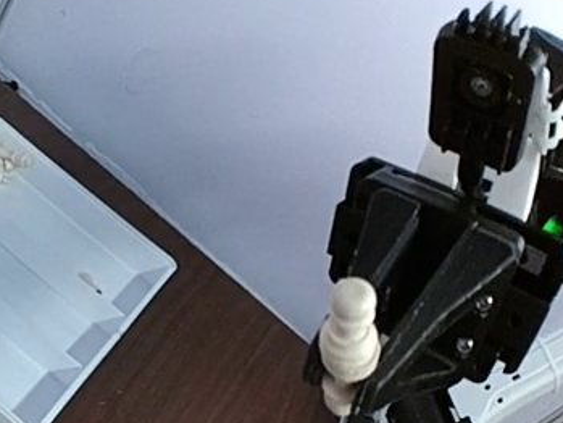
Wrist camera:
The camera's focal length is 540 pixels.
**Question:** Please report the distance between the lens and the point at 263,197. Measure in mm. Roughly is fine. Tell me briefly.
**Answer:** About 717mm.

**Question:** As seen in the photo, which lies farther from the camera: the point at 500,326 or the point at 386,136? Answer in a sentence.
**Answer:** The point at 386,136 lies farther out.

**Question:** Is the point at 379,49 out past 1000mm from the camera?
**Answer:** No.

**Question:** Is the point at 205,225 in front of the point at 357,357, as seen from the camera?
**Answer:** No.

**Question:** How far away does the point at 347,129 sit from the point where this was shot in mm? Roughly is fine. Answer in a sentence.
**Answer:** I'd say 665mm.

